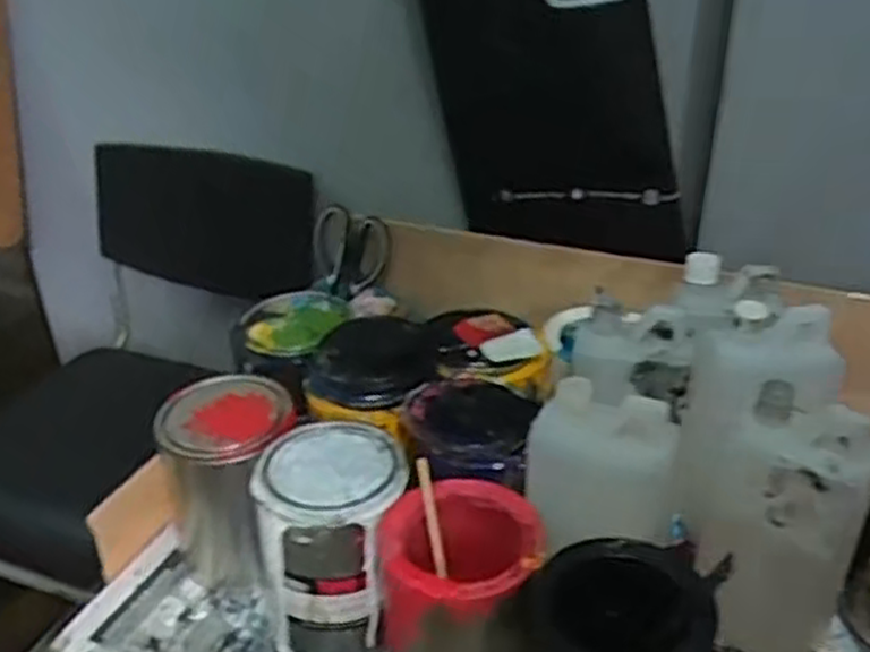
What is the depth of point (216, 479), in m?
0.695
